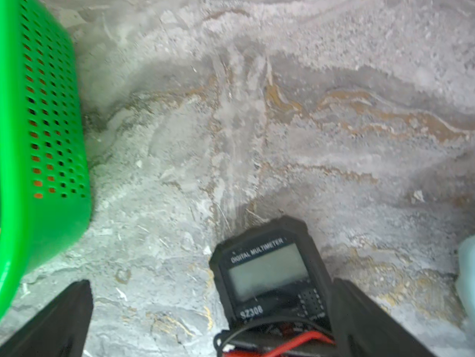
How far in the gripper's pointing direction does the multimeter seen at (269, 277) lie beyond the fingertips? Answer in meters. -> about 0.043 m
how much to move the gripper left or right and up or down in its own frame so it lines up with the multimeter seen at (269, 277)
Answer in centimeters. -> 3.3 cm to the right and 4.4 cm down
